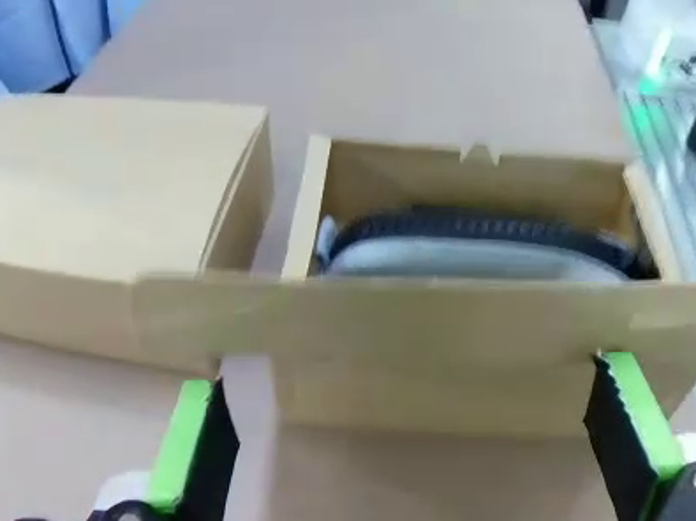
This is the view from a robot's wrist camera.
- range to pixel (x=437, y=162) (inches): 18
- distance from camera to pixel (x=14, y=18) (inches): 25
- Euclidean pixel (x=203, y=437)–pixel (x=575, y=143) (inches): 21
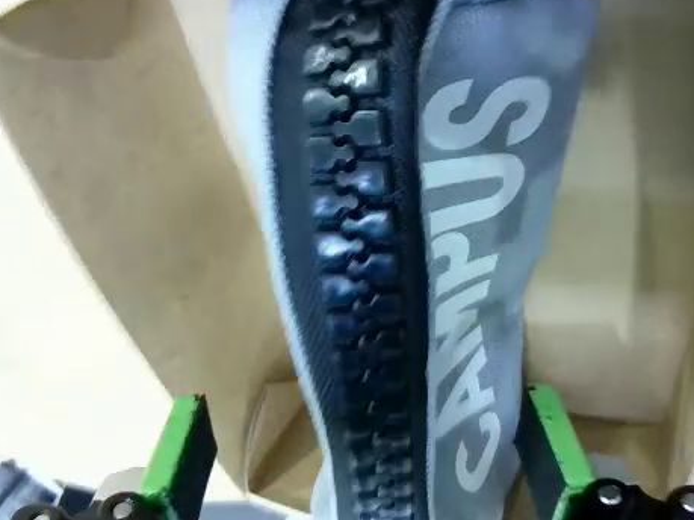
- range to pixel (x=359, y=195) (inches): 4
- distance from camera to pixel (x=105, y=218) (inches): 6
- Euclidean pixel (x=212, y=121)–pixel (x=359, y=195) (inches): 5
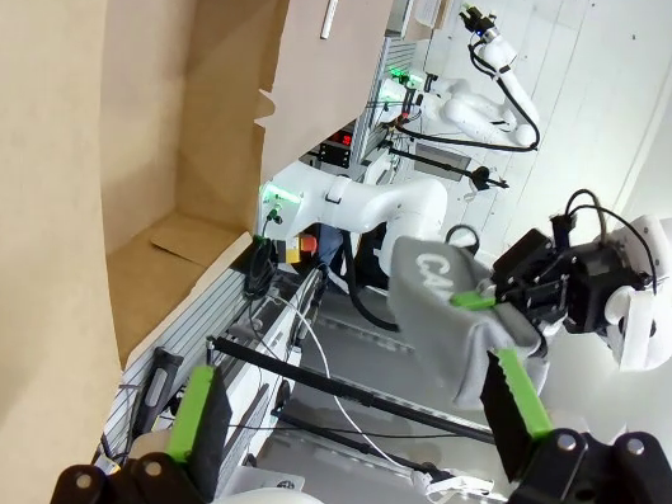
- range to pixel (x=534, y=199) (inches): 141
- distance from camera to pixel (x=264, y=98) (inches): 13
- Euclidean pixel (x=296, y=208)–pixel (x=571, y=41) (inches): 120
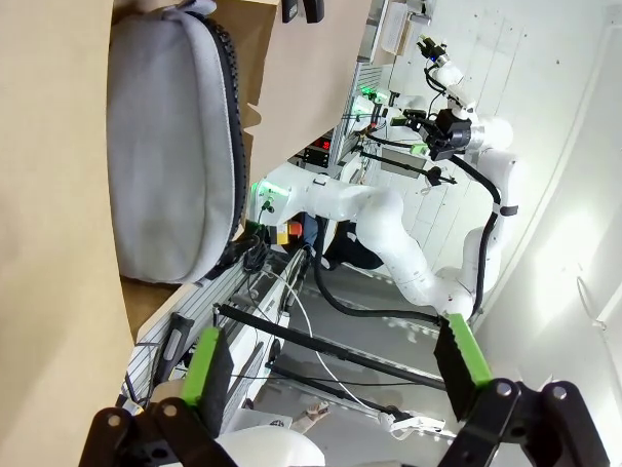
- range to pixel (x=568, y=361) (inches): 81
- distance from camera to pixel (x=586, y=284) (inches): 85
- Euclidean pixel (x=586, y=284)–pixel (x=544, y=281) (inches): 30
